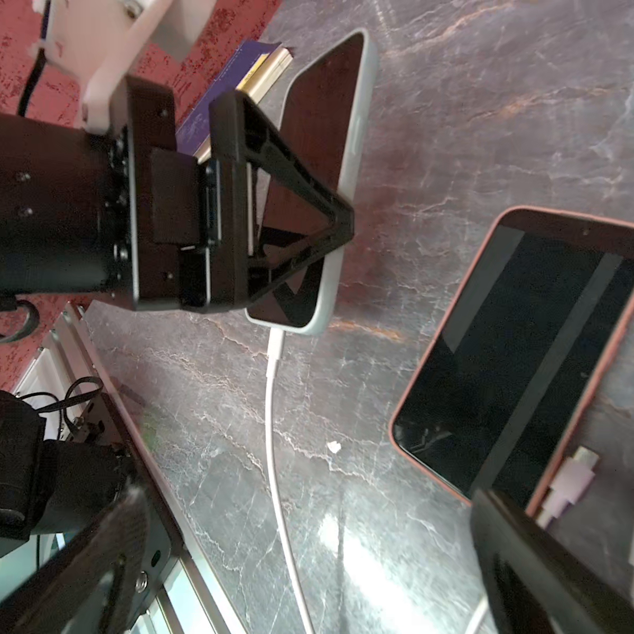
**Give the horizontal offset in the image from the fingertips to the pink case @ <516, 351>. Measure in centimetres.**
right 10.7 cm

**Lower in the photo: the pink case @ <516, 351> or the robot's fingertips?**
the robot's fingertips

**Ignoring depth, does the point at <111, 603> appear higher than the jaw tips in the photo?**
no

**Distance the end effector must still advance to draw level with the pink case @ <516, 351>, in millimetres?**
92 mm

